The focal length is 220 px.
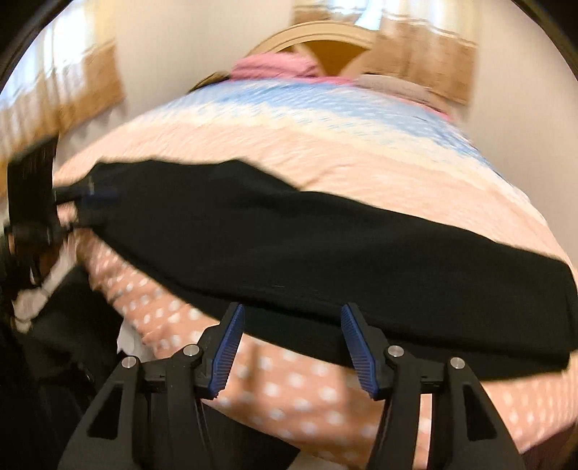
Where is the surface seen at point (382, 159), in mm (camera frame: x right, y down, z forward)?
(162, -159, 345)

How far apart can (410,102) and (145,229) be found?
1.436 meters

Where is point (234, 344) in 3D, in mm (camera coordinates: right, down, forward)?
(-26, 44, 93)

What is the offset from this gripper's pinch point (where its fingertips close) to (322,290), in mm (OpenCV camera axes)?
(20, -9, 18)

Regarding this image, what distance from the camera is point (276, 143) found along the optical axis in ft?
1.201

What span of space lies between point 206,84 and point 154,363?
2107 millimetres

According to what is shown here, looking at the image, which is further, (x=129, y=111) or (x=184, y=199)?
(x=129, y=111)

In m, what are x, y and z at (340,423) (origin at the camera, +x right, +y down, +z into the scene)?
(0.031, 0.107, 0.104)

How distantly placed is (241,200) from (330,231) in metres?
0.097

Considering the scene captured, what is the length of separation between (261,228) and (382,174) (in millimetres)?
211

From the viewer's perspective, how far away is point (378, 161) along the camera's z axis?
33.5 cm

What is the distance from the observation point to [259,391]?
0.125m

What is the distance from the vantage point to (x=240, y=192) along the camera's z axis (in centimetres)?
21.9

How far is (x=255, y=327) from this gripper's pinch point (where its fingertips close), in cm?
3.6

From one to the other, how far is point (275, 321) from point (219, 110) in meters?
0.700

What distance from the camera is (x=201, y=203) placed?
0.223 meters

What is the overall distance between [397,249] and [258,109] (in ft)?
2.056

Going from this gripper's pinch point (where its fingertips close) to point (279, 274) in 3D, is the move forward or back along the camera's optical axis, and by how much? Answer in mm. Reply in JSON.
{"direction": "forward", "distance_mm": 31}

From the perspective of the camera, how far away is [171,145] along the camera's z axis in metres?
0.408

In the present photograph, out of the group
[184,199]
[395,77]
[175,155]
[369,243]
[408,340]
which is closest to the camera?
[408,340]

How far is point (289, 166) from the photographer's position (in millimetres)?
299

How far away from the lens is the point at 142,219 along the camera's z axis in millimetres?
223

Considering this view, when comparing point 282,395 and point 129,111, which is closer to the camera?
point 282,395

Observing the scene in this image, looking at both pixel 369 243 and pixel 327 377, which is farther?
pixel 369 243

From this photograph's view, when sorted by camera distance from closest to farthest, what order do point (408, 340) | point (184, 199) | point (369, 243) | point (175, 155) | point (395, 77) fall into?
point (408, 340) < point (369, 243) < point (184, 199) < point (175, 155) < point (395, 77)

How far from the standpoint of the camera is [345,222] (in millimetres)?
182

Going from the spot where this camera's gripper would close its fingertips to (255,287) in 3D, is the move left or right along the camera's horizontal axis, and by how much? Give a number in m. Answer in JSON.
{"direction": "left", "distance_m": 0.027}
